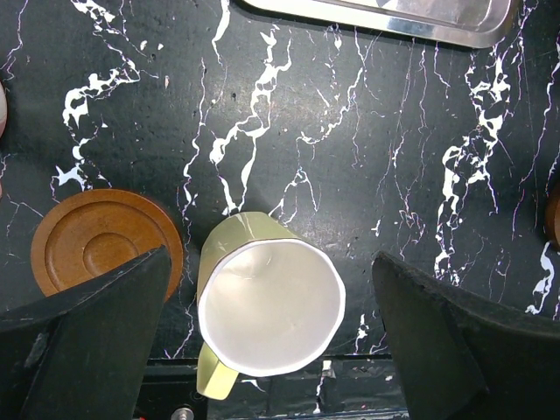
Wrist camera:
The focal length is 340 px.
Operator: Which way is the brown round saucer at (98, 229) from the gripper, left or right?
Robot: Left.
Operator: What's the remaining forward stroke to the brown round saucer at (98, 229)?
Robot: 2.9 inches.
